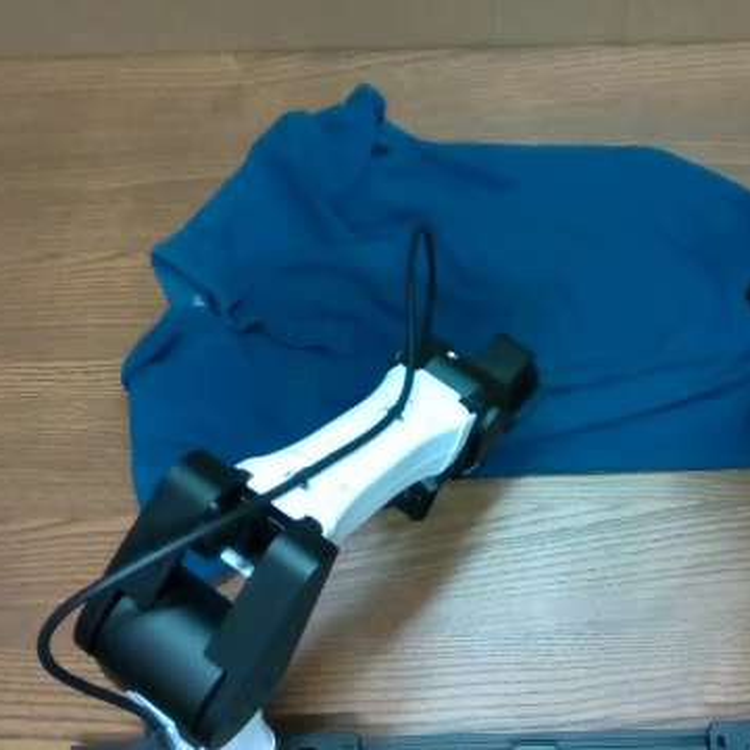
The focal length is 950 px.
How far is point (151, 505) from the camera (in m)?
0.462
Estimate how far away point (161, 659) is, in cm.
45.9
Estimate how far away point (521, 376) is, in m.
0.742
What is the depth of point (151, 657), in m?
0.460
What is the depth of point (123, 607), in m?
0.467
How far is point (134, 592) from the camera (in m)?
0.462
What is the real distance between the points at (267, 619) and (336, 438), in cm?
11.8
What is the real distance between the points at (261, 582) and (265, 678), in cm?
5.9
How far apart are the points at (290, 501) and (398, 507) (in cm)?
31.2
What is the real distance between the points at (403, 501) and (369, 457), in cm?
26.4
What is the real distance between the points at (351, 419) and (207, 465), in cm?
10.3
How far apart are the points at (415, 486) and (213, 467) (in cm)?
28.3
